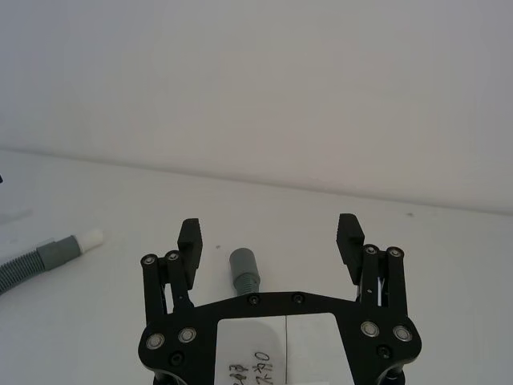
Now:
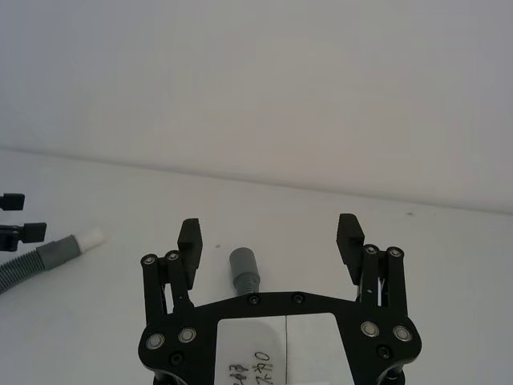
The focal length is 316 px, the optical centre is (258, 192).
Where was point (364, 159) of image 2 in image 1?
[364, 159]
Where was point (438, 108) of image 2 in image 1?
[438, 108]
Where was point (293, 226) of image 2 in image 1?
[293, 227]
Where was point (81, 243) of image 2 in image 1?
[81, 243]
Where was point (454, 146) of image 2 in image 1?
[454, 146]
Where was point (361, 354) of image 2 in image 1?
on the gripper
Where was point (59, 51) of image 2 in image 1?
[60, 53]
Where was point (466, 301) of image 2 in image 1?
[466, 302]
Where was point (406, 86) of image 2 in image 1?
[406, 86]
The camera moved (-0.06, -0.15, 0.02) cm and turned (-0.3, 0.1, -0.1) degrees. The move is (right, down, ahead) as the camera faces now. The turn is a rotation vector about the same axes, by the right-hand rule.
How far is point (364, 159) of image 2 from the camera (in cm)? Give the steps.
Same point in image 1: (364, 159)
Lens distortion: small
Corrected for the turn = (364, 159) rotated by (0.3, -0.1, 0.1) degrees = (364, 158)
Disparity in y = 158 - 159 = -1 px, too small to triangulate
Depth ~ 44.1 cm
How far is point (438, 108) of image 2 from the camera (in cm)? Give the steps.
Same point in image 1: (438, 108)
Lens distortion: small
Corrected for the turn = (438, 108) rotated by (0.3, -0.1, 0.1) degrees = (438, 107)
Disparity in y = 107 - 108 = -1 px, too small to triangulate
Depth ~ 38.5 cm
